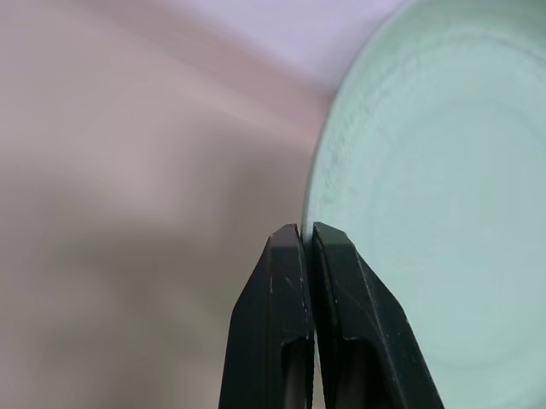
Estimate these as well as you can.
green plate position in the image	(435, 214)
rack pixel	Not in this picture
